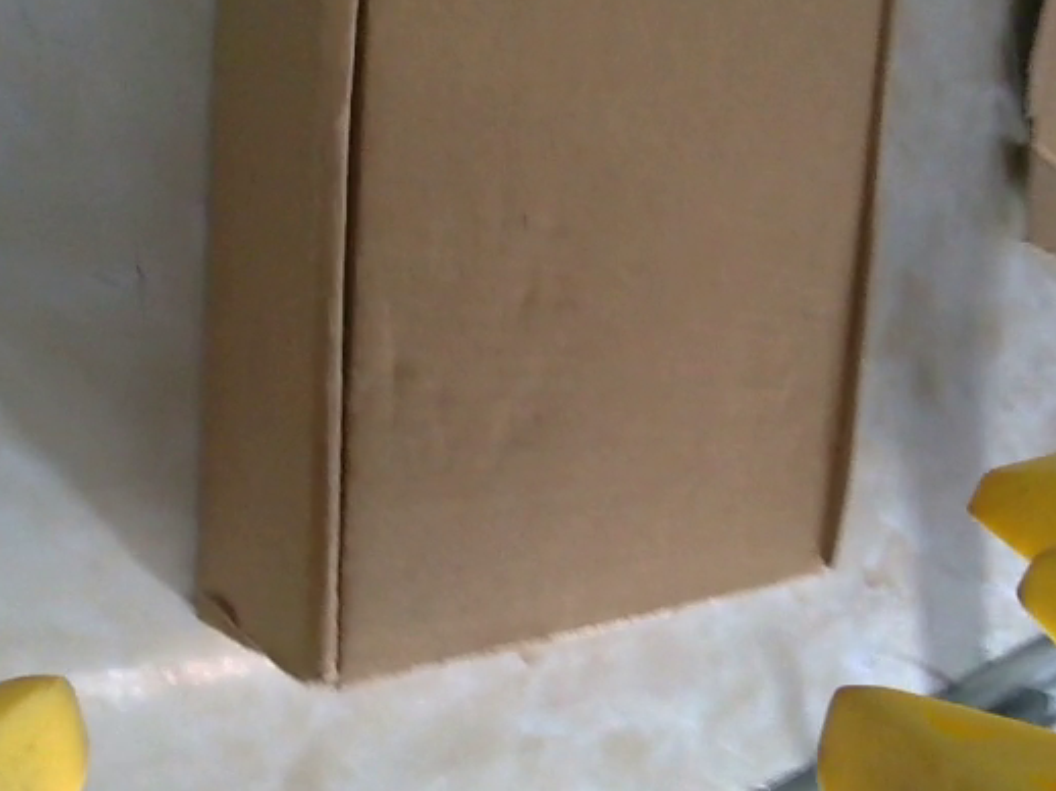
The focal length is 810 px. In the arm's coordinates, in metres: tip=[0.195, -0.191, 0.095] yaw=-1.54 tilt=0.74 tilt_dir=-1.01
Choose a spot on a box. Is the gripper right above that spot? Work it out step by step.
Box: pixel (543, 194)
Spot straight below the gripper: (308, 637)
Error right in the image ≈ 0.043 m
Error up in the image ≈ 0.070 m
Image right, in the arm's axes = (cos(yaw), sin(yaw)) = (cos(-1.54), sin(-1.54)) = (0.031, -1.000)
Image up, in the arm's axes = (-sin(yaw), cos(yaw)) = (1.000, 0.031)
Move = error right · image right + error up · image up = 0.043 · (0.031, -1.000) + 0.070 · (1.000, 0.031) = (0.071, -0.041) m
Target = tip + move = (0.195, -0.191) + (0.071, -0.041) = (0.266, -0.232) m
Distance to move = √(0.071² + (-0.041)²) = 0.082 m
Lined up (within 0.02 m)? 0.082 ≥ 0.02, so no
